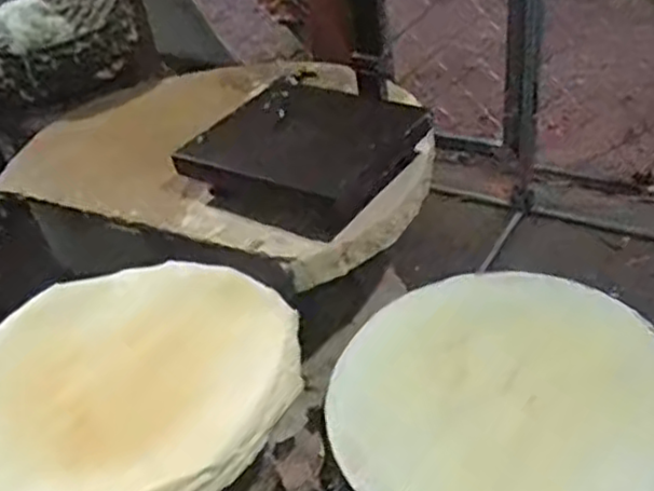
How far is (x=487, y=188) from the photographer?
263.9 centimetres

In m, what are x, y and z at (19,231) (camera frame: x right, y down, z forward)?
(-0.903, -0.035, 2.337)

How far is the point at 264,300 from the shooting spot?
3.161 feet

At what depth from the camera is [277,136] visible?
53.01 inches

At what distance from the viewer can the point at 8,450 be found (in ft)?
2.695

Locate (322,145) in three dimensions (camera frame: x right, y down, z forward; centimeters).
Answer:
(-0.5, -17.4, 131.2)

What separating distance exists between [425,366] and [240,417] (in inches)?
8.11

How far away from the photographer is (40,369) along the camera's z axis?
35.28 inches

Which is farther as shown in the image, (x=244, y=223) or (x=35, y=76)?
(x=35, y=76)

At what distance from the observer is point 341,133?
133.0 centimetres

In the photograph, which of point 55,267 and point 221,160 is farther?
point 55,267

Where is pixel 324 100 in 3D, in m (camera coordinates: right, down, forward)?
(-0.001, -0.274, 1.435)

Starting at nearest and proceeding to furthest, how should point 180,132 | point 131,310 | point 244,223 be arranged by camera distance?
point 131,310
point 244,223
point 180,132

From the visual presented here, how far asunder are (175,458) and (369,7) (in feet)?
2.917

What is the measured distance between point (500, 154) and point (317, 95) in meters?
1.579

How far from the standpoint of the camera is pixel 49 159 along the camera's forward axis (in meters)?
1.658

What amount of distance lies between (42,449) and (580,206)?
2.130 metres

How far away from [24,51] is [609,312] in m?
1.451

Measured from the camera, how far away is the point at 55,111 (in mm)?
1828

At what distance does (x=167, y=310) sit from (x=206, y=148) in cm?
44.2

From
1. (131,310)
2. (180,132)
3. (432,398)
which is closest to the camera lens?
(432,398)

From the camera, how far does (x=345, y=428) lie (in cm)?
74.1

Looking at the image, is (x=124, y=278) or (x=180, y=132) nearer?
(x=124, y=278)
